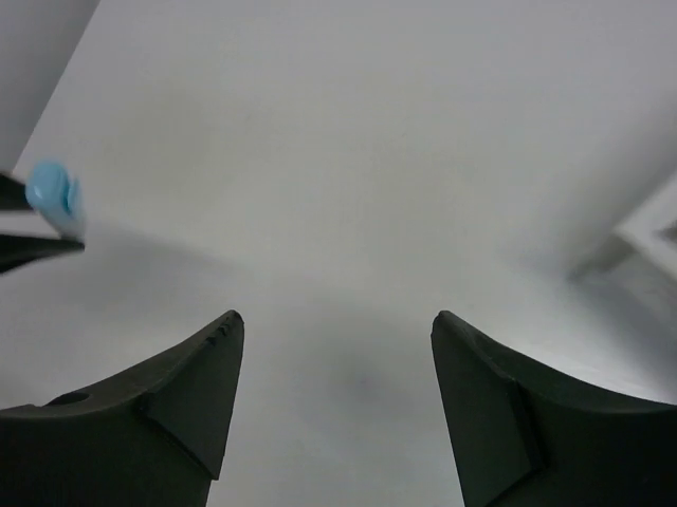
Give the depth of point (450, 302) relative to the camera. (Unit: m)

Around 0.353m

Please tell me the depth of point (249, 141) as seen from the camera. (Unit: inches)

Around 18.3in

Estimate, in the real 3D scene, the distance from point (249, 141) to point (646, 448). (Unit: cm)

Around 46.4cm

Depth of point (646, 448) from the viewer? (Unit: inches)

Around 1.9in

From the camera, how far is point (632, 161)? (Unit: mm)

Around 337mm

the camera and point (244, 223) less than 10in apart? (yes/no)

No

